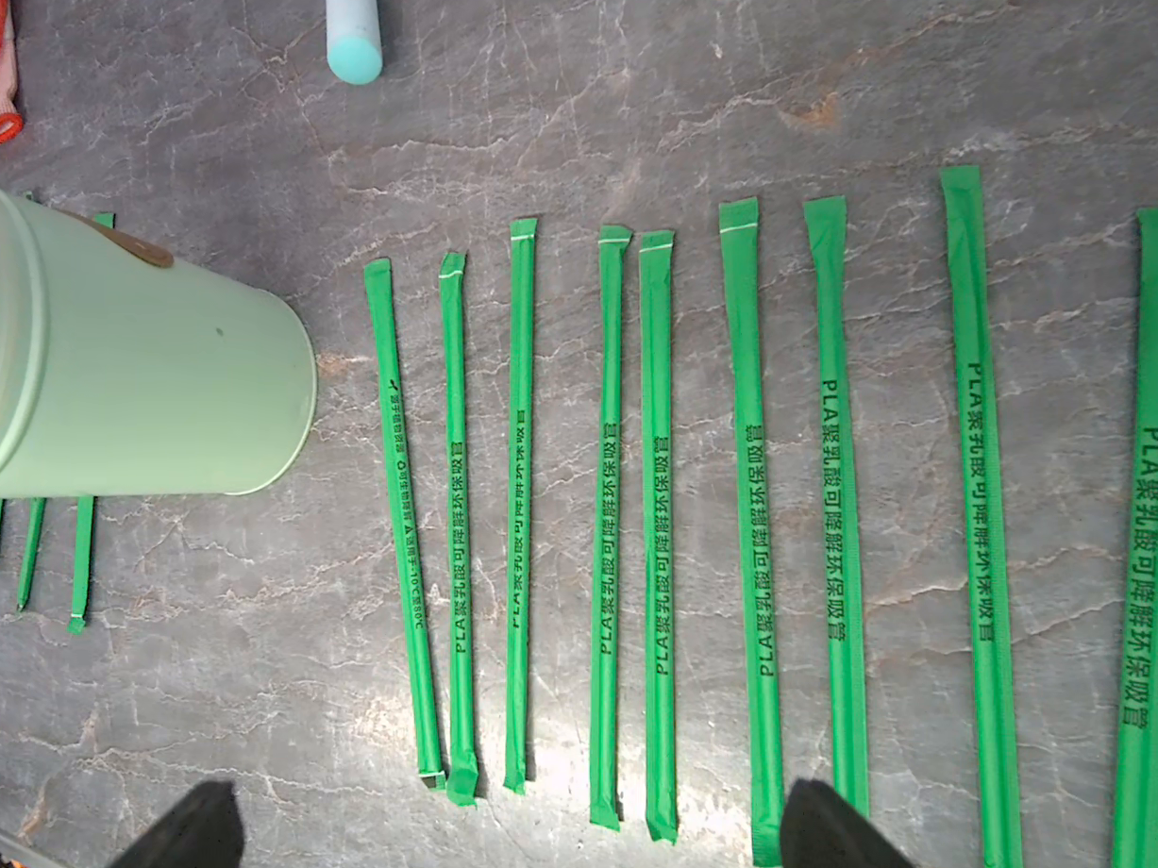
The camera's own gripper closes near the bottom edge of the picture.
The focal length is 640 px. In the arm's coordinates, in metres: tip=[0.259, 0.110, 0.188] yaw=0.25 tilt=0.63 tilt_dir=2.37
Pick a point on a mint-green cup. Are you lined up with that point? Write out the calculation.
Mint-green cup: at (30, 366)
Where the gripper would land, going straight down: (659, 625)
Offset right in the picture ≈ -0.177 m
Offset up in the picture ≈ 0.084 m
Picture right, in the arm's axes = (cos(yaw), sin(yaw)) = (cos(0.25), sin(0.25)) = (0.969, 0.247)
Picture up, in the arm's axes = (-sin(yaw), cos(yaw)) = (-0.247, 0.969)
Move = offset right × picture right + offset up × picture up = -0.177 × (0.969, 0.247) + 0.084 × (-0.247, 0.969) = (-0.192, 0.038) m
Goal = tip + move = (0.259, 0.110) + (-0.192, 0.038) = (0.067, 0.148) m
Distance to move = √((-0.192)² + 0.038²) = 0.196 m
Lined up (within 0.02 m)? 0.196 ≥ 0.02, so no
